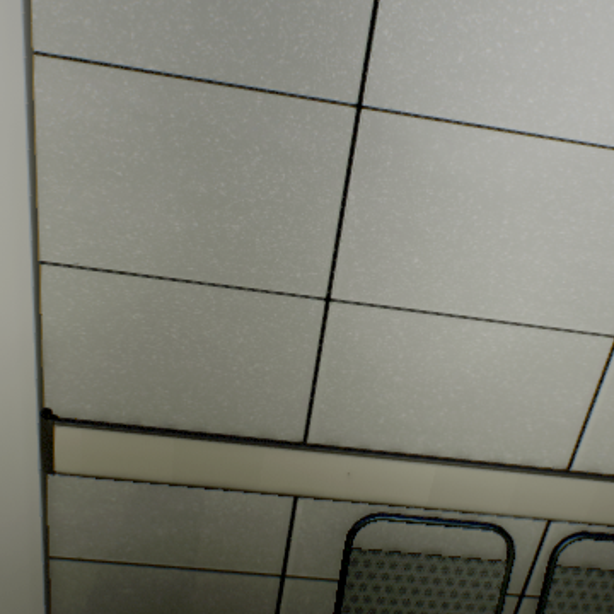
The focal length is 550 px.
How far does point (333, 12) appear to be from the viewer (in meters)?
1.18

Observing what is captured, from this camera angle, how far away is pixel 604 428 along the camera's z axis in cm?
159

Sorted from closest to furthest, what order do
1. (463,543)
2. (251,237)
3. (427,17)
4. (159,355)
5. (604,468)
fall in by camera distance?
(427,17), (251,237), (159,355), (604,468), (463,543)

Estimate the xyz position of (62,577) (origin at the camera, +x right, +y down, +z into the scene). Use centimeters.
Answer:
(-78, 86, 180)

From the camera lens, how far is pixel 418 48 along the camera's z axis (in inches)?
47.6

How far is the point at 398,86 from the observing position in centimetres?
124

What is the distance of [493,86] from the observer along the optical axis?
4.06 feet

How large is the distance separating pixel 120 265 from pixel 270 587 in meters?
1.16

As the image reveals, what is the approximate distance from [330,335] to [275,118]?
57 cm

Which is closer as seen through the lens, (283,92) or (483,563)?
(283,92)

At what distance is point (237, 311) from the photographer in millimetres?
1451

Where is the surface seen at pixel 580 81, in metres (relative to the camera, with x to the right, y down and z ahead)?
(0.64, -0.53, 1.23)

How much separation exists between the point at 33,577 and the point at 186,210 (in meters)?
1.27

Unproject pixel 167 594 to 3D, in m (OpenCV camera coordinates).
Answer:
(-0.45, 0.94, 1.83)

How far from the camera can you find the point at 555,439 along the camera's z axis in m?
1.61

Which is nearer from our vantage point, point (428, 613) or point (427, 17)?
point (427, 17)

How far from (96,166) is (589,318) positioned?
133cm

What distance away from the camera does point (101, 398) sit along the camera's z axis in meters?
1.55

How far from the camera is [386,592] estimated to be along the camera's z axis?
1.73 metres

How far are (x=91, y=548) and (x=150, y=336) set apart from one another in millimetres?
769

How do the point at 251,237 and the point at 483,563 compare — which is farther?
the point at 483,563

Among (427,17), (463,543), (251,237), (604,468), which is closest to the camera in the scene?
(427,17)

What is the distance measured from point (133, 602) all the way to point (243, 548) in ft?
1.40
